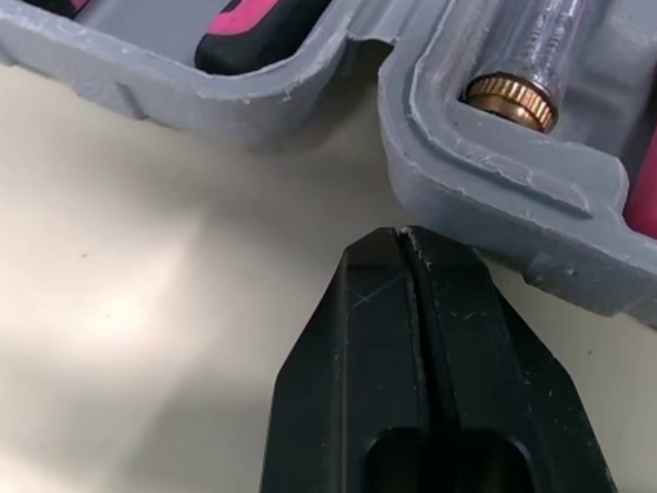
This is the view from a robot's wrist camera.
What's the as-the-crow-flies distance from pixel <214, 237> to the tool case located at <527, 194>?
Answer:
My estimate is 0.053 metres.
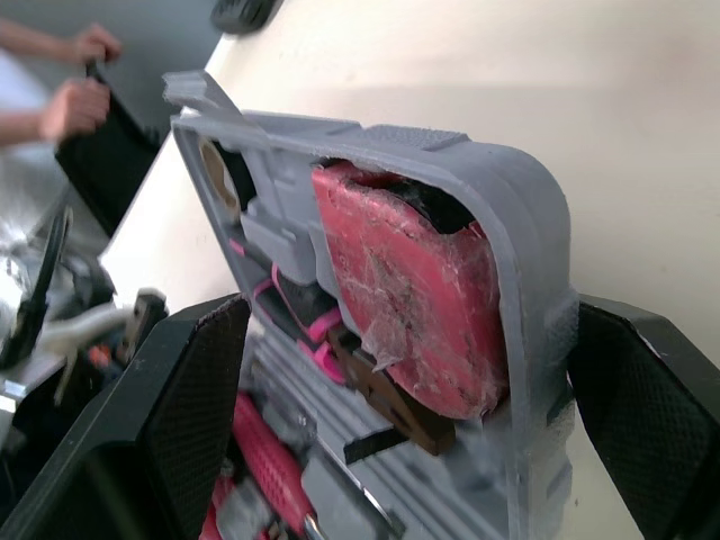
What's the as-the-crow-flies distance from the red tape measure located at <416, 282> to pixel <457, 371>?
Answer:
My estimate is 0.021 metres.
